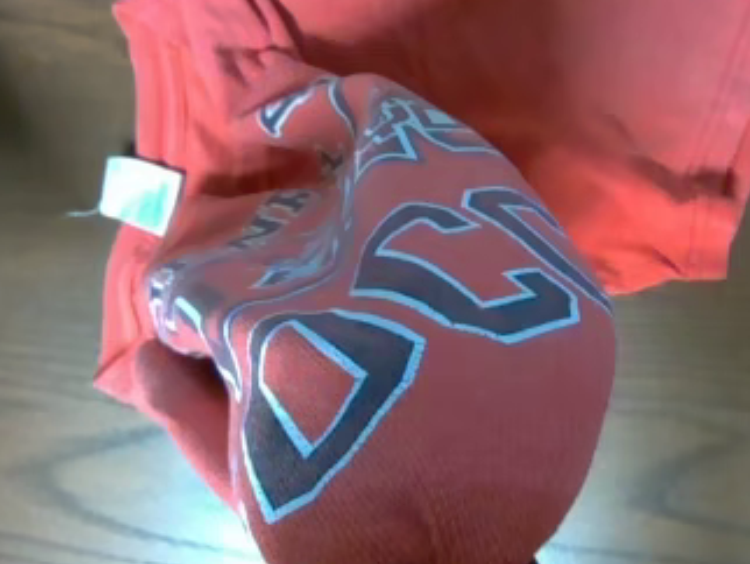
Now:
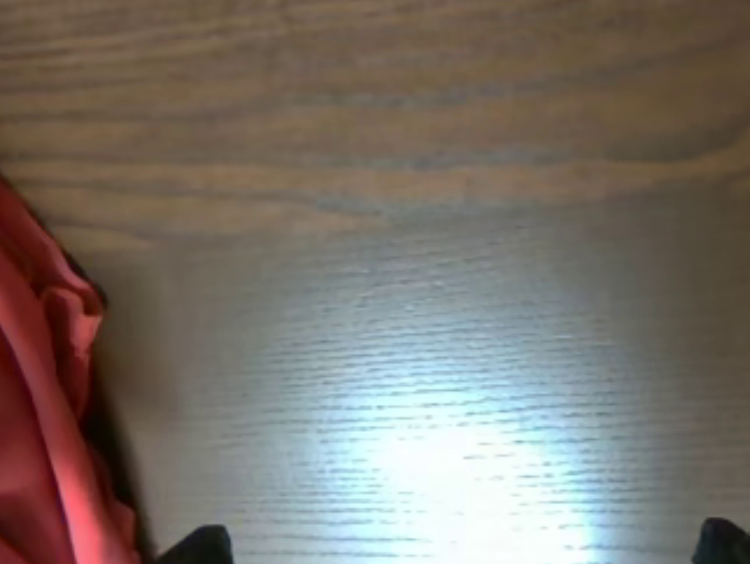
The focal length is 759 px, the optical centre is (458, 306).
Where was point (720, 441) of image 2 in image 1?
out of view
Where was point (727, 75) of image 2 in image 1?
out of view
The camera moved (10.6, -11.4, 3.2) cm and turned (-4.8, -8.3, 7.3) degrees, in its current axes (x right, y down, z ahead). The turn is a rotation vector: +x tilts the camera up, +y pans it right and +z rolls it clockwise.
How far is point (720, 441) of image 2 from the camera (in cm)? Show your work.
In image 1: out of view, so can't triangulate
Depth by eye ≈ 32.3 cm
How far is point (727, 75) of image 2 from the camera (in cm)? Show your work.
In image 1: out of view, so can't triangulate
Depth by eye ≈ 28.4 cm
